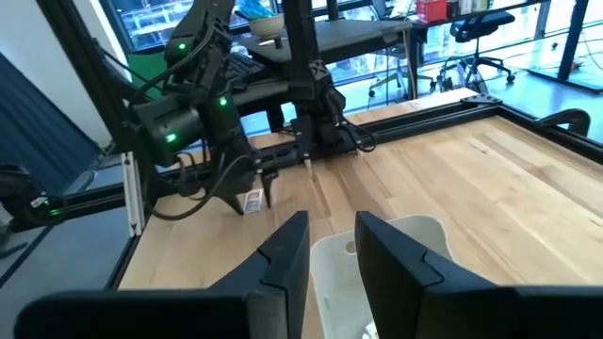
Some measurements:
offset to the white tray near [346, 316], gripper frame (mm) = right by 30, then down by 202, then forward by 148
